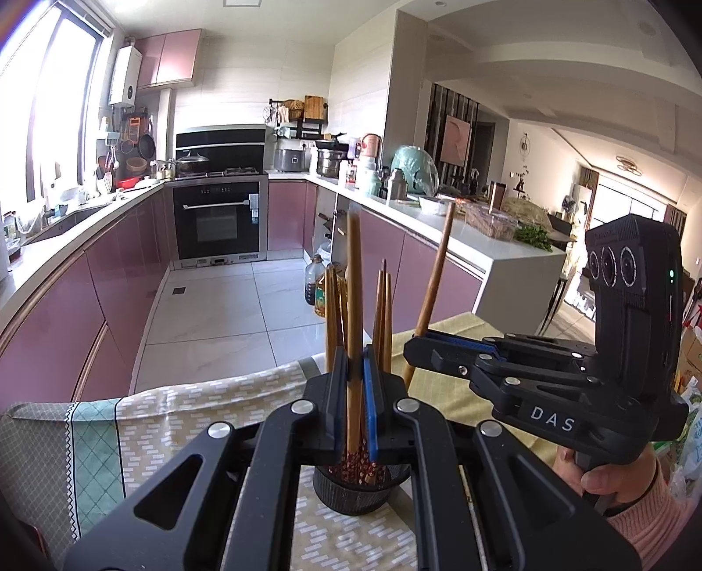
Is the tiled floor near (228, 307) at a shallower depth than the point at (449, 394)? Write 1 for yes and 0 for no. 0
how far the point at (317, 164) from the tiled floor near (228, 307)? About 128 cm.
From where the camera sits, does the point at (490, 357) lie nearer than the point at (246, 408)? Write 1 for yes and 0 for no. 1
